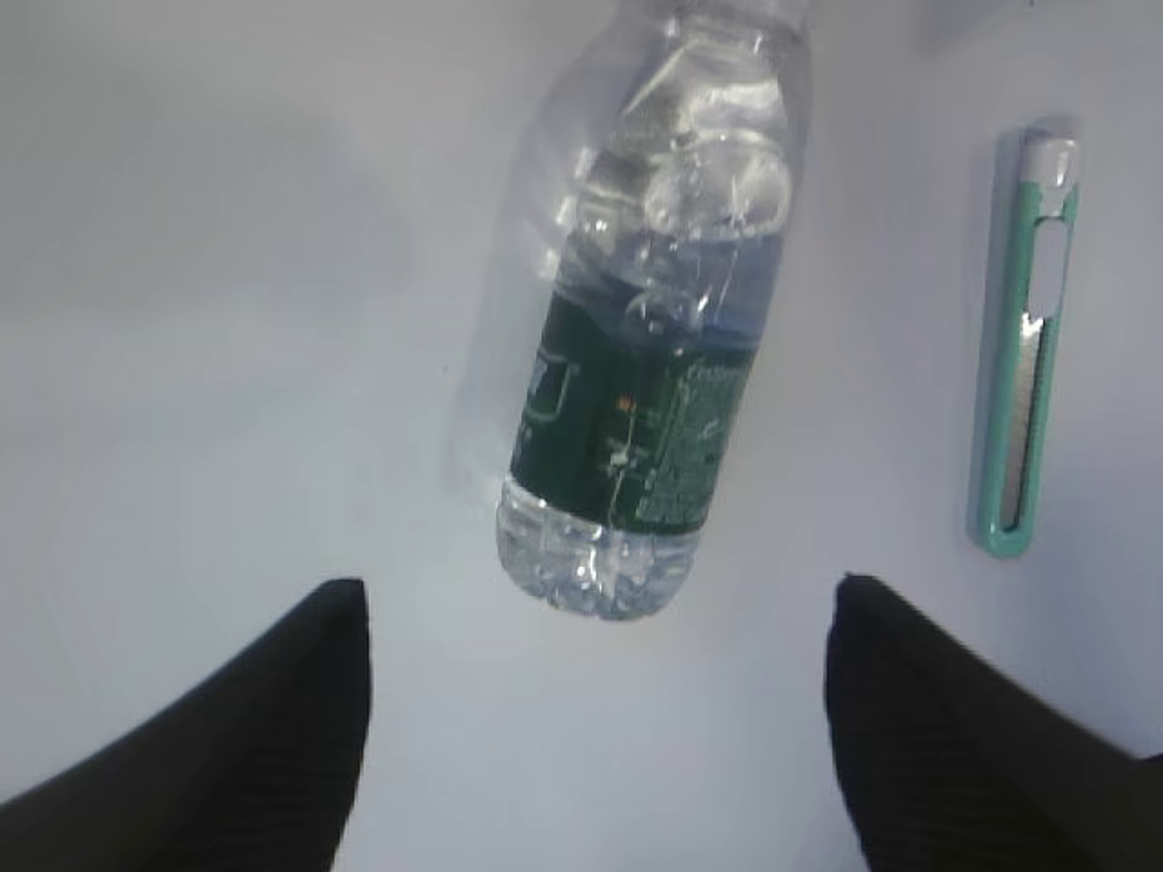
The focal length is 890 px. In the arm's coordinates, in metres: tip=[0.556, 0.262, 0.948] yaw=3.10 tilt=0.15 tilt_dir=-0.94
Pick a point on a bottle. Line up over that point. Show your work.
Bottle: pixel (651, 331)
Spot straight below the gripper: (633, 417)
Error right in the picture ≈ 0.004 m
Error up in the picture ≈ 0.022 m
Picture right, in the arm's axes = (cos(yaw), sin(yaw)) = (cos(3.10), sin(3.10)) = (-0.999, 0.042)
Picture up, in the arm's axes = (-sin(yaw), cos(yaw)) = (-0.042, -0.999)
Move = error right × picture right + error up × picture up = 0.004 × (-0.999, 0.042) + 0.022 × (-0.042, -0.999) = (-0.005, -0.022) m
Target = tip + move = (0.556, 0.262) + (-0.005, -0.022) = (0.551, 0.240) m
Length of the move = √((-0.005)² + (-0.022)²) = 0.023 m
Lined up to begin with (within 0.02 m)? 0.023 ≥ 0.02, so no
